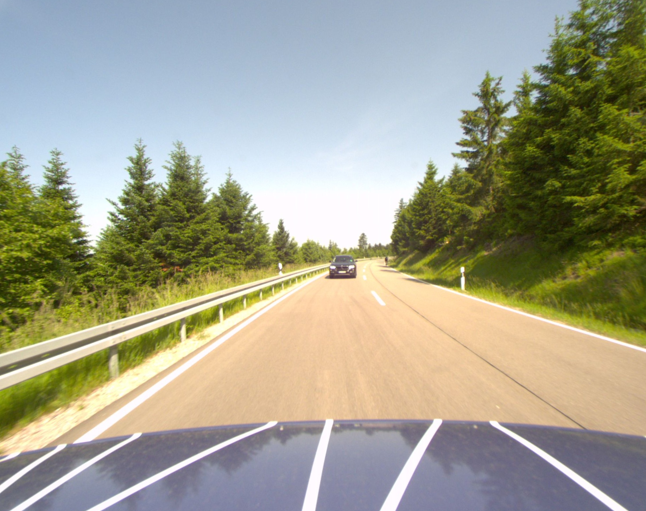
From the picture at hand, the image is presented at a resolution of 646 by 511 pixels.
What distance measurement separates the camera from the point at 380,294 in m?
13.5

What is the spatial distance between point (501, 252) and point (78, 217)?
66.6ft

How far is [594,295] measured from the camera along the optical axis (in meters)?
9.20

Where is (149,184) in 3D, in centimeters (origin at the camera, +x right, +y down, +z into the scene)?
(-1121, -452, 2098)

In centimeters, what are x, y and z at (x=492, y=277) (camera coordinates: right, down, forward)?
(868, 114, 1621)

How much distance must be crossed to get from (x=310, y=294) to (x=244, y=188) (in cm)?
1532

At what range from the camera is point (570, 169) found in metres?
12.5

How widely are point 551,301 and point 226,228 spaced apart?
21.4 meters

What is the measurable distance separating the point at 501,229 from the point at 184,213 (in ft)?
67.7

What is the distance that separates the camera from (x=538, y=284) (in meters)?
12.1

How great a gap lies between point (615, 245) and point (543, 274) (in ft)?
8.29

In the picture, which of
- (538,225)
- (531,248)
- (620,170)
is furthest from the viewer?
(531,248)

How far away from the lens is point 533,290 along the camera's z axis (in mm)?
12029

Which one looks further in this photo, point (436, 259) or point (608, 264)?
point (436, 259)

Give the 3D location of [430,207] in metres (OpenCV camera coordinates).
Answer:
(12.89, -5.69, 38.23)

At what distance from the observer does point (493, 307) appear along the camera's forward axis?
1001 cm

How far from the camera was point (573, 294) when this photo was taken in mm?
9921

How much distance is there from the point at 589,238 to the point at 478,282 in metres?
5.90

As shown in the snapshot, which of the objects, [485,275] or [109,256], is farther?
[109,256]

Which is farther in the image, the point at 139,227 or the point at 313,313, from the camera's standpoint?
the point at 139,227

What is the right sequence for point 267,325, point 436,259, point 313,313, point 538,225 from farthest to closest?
point 436,259, point 538,225, point 313,313, point 267,325

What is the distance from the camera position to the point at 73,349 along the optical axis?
4205 millimetres

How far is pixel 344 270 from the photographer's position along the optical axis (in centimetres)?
2445
